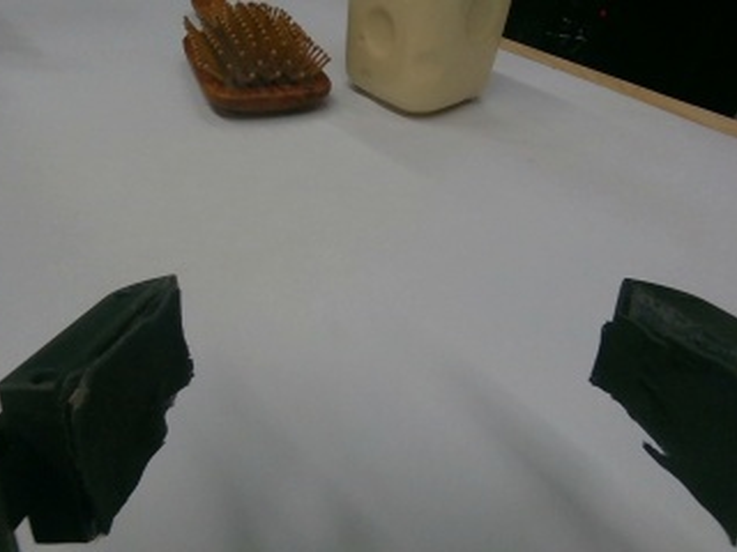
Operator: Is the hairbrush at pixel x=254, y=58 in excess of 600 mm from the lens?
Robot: nope
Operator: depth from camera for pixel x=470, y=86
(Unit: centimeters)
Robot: 34.0 cm
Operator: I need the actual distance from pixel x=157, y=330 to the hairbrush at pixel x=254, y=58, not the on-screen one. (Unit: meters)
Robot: 0.277 m
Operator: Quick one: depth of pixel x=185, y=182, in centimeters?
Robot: 25.1 cm
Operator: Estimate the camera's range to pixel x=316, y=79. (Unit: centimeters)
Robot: 32.4 cm
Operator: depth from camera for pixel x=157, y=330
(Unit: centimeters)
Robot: 7.9 cm
